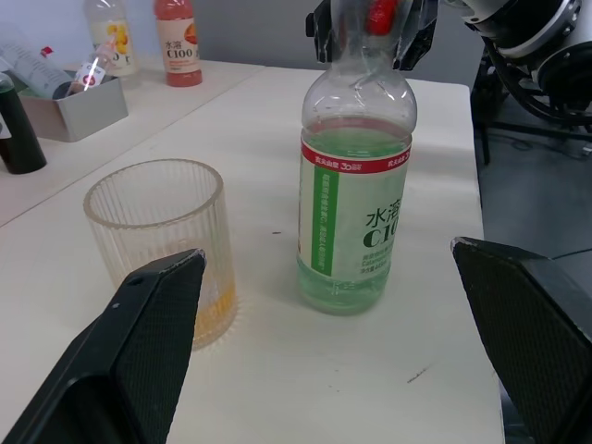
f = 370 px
Out of pixel column 181, row 332 and pixel column 140, row 179, closest to the camera is pixel column 181, row 332.
The depth of the little yellow-orange liquid at column 215, row 313 is 215 mm.
The camera sees pixel column 56, row 183 at a depth of 374 mm.
When pixel column 425, row 358 and pixel column 520, row 364 are compared by camera distance, the farther is pixel column 425, row 358.
The scene depth at pixel column 217, row 88 is 629 mm.
From where the picture was taken, pixel column 16, row 385 is about 196 mm away.
